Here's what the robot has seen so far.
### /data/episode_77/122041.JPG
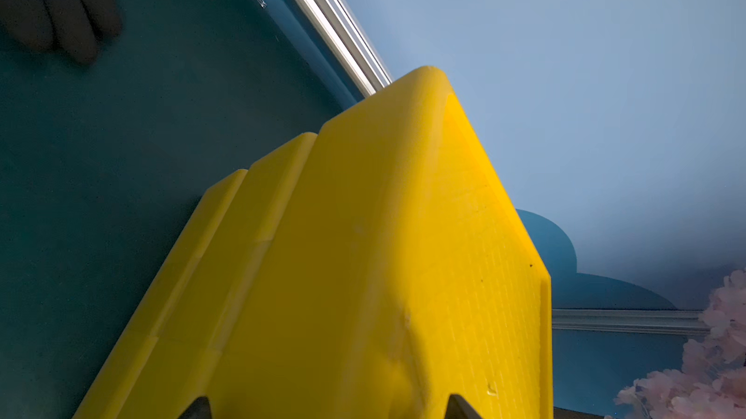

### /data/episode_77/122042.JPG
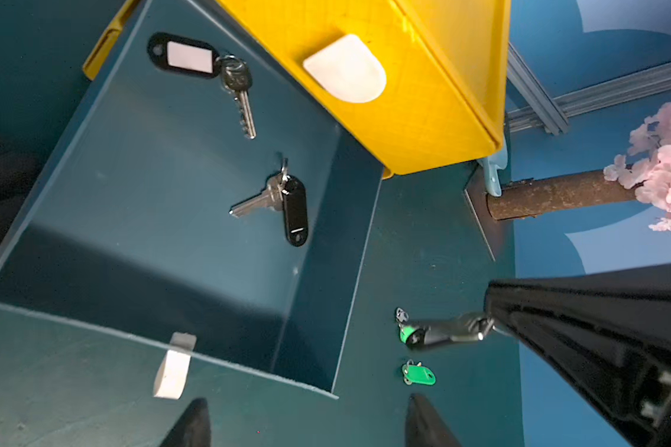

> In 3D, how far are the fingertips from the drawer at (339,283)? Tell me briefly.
roughly 16.7 centimetres
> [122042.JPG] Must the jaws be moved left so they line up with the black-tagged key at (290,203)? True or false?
True
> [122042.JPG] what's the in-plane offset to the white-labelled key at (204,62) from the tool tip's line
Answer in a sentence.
Move the gripper 6.6 centimetres to the left and 3.1 centimetres up.
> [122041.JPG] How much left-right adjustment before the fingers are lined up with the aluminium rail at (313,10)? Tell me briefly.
1.7 centimetres to the left, more or less.
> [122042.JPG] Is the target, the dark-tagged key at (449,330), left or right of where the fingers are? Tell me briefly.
Right.
